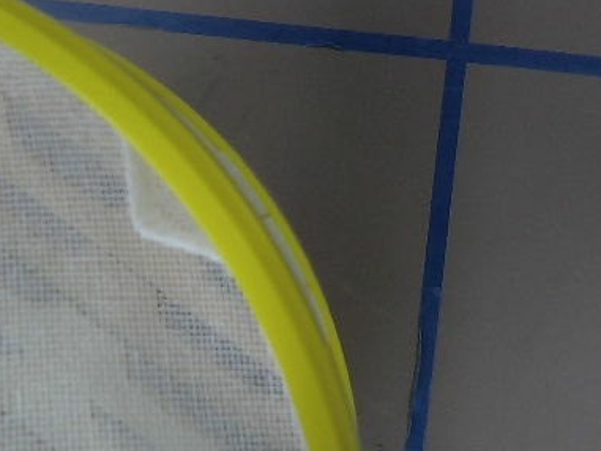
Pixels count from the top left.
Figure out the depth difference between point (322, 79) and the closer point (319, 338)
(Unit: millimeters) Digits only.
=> 265
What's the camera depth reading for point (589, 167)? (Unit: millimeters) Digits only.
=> 370
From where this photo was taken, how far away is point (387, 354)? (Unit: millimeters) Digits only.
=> 374
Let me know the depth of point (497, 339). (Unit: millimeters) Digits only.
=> 374
